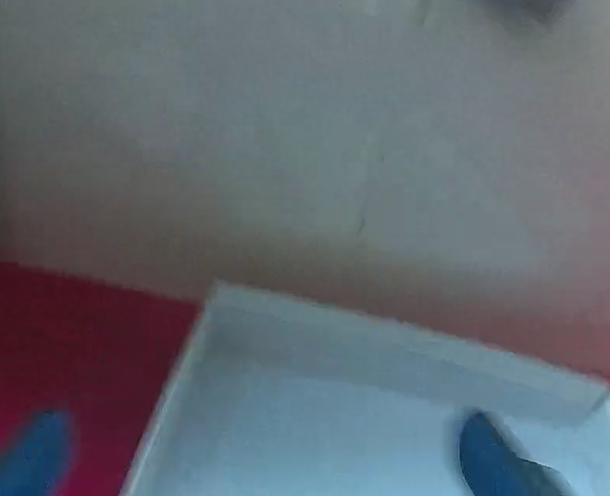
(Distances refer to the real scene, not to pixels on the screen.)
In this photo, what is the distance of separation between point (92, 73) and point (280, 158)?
9.7 cm

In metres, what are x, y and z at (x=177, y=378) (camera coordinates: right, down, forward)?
(-0.049, 0.050, 0.176)

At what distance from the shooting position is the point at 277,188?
232 millimetres

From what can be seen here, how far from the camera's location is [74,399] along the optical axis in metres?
0.198

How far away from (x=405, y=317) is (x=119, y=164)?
0.180 metres

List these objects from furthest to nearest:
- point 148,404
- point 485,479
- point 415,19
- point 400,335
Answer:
point 400,335, point 148,404, point 415,19, point 485,479

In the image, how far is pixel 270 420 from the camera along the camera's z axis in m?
0.218

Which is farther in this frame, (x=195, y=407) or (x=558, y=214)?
(x=558, y=214)

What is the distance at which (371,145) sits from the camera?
22.0cm

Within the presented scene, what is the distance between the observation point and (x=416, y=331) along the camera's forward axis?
0.237 meters

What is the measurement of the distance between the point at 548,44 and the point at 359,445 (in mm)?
213

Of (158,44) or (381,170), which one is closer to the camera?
(158,44)

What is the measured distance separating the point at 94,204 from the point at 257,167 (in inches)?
3.50

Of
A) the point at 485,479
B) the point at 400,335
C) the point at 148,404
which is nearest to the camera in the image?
the point at 485,479

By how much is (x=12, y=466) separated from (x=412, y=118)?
20.3cm

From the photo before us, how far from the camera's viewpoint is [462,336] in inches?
11.27

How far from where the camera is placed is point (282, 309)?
0.229 m

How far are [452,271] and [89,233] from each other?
0.663 feet

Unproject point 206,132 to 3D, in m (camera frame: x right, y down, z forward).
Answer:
(-0.045, -0.054, 0.215)

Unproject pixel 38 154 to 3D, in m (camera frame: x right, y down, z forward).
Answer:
(-0.135, -0.051, 0.215)

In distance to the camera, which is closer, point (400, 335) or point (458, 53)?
point (458, 53)

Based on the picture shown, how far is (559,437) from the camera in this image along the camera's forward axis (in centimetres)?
25.1

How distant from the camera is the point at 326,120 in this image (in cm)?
21.3
